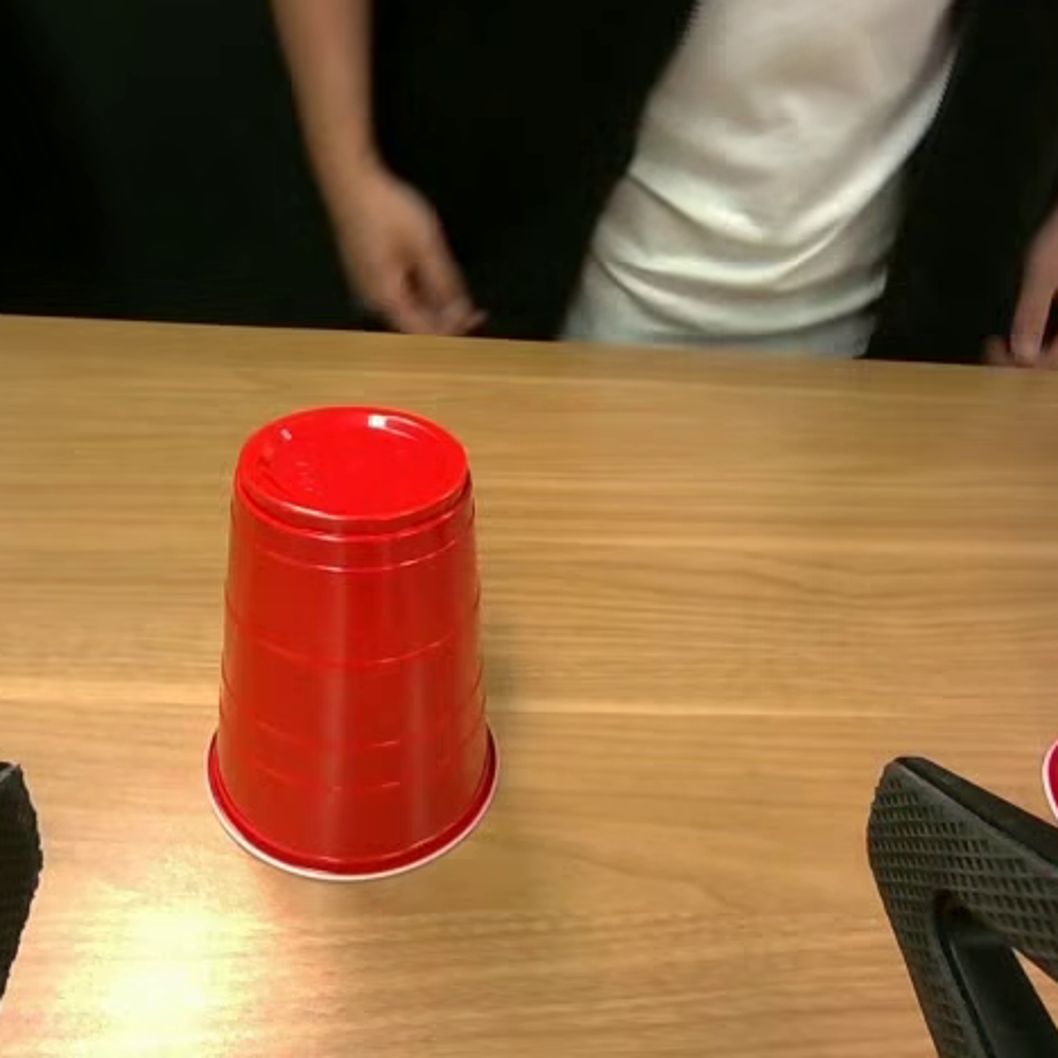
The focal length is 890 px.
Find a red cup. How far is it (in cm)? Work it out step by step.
Pixel: (353, 753)
Edges: (352, 408), (352, 878)
Span in the image = 878 - 408 = 470 px
Real span ~ 13.6 cm
Depth = focal length * real span / span in the image = 890 * 13.6 / 470 = 25.8 cm
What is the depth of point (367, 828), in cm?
25.2
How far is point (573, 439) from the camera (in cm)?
50.2
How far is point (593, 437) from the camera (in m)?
0.504
